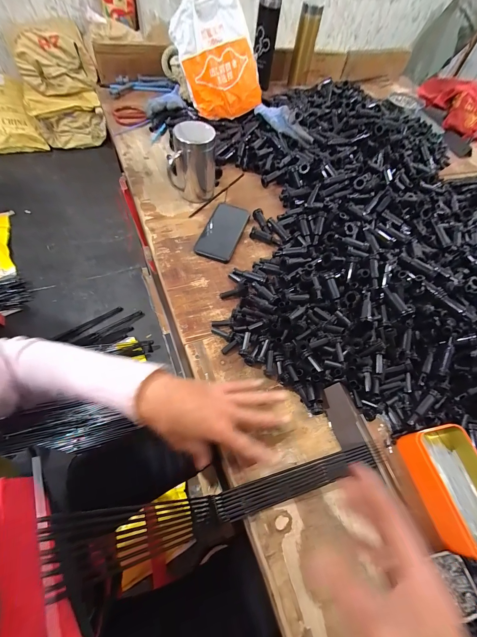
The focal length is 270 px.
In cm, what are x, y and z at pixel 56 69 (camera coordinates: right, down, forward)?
(-98.5, -131.7, 160.1)

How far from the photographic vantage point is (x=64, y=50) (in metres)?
1.555

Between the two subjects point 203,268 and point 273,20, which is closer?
point 203,268

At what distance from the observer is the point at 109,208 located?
1.497 m

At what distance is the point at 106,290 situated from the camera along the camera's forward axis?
1.318 metres

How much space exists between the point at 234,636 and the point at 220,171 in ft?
2.747

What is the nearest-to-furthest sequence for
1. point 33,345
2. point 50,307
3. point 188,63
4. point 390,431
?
point 33,345, point 390,431, point 188,63, point 50,307

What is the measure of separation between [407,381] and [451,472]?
135 millimetres

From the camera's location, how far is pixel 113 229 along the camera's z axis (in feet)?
4.834

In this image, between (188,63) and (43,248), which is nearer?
(188,63)

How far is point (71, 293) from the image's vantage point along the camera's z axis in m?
1.300

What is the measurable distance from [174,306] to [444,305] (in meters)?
0.441

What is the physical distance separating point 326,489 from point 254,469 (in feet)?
0.327

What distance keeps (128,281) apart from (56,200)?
69.4 cm

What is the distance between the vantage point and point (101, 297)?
130.3 centimetres

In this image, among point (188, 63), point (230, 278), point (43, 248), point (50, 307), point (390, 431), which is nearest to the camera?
point (390, 431)

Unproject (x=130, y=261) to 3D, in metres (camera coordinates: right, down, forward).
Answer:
(-0.562, -0.278, 1.421)

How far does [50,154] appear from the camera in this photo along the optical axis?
1853 mm

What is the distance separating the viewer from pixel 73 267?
4.571ft

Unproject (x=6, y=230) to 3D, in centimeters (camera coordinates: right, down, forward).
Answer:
(-119.8, -43.6, 143.3)

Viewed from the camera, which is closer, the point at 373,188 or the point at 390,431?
the point at 390,431

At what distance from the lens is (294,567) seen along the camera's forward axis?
283mm

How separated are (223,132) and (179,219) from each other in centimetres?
34.3
